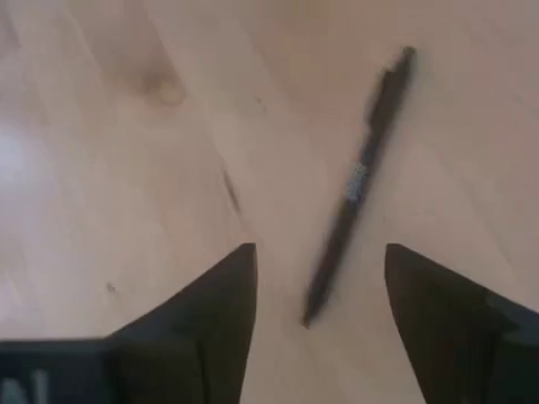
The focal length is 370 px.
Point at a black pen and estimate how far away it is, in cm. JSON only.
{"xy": [395, 79], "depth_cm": 18.5}
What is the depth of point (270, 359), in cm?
17.8
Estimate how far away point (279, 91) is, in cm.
20.0
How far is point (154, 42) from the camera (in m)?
0.226
